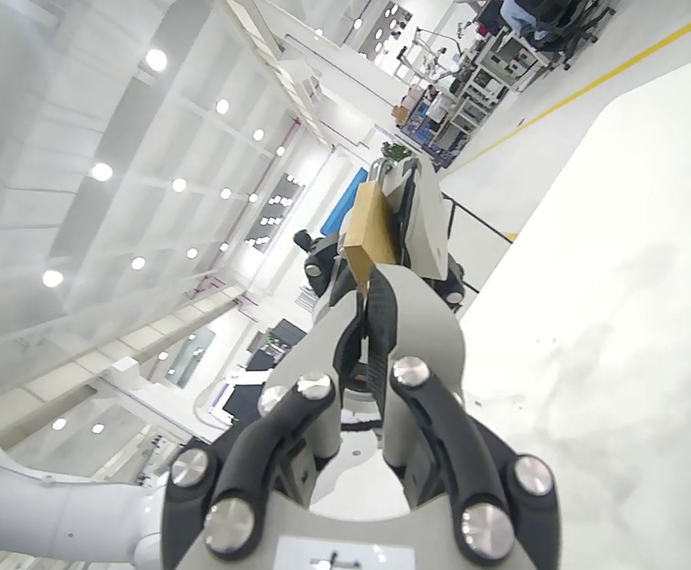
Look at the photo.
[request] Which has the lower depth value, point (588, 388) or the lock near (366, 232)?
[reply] Looks like the lock near (366, 232).
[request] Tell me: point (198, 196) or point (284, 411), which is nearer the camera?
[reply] Point (284, 411) is closer.
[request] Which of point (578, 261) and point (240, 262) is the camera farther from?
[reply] point (240, 262)
